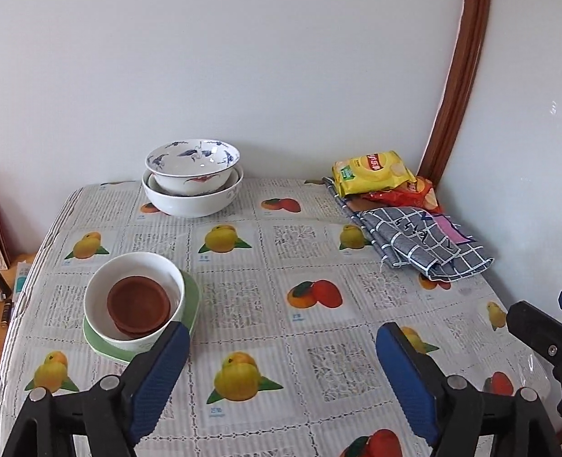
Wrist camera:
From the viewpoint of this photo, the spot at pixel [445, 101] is 65.9 cm away.
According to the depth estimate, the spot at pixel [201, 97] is 53.8 cm from the camera.
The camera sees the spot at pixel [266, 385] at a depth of 28.3 cm.
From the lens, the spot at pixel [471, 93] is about 59.8 cm away.
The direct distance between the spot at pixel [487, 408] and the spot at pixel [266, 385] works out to 27.2 cm.
